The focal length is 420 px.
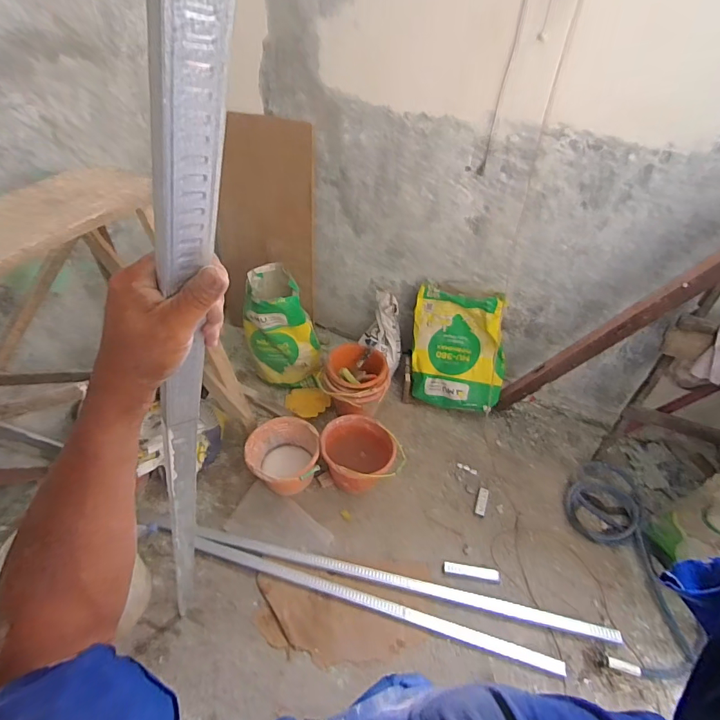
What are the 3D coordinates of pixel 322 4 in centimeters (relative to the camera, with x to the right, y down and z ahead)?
(-12.5, -120.0, 141.1)

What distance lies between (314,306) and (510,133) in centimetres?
121.6

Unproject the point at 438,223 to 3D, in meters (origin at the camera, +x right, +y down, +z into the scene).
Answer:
(0.323, -0.565, 1.727)

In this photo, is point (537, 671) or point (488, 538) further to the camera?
point (488, 538)

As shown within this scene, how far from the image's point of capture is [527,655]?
1.24m

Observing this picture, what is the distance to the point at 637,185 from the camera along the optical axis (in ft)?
4.52

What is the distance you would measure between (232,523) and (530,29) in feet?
6.04

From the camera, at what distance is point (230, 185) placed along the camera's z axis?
1921 mm

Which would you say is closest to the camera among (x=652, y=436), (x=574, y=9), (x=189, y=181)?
(x=189, y=181)

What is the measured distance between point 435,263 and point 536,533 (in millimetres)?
1149

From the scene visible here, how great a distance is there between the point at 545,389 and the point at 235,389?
1466 millimetres

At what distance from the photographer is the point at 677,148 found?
125.0 cm

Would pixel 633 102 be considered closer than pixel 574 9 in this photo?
No

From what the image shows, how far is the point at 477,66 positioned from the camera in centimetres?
133.5

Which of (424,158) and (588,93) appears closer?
(588,93)

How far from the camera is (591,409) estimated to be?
1.91m

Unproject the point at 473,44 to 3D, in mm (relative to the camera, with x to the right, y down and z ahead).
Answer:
(354, -987, 1310)

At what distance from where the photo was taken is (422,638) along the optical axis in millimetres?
1277

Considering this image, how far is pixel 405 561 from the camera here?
146.2 centimetres

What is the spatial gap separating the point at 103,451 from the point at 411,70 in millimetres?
1573

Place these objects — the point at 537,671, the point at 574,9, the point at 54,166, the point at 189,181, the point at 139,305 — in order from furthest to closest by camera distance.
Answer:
the point at 54,166 → the point at 537,671 → the point at 574,9 → the point at 139,305 → the point at 189,181

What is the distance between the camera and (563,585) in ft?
4.60

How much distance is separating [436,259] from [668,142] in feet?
2.79
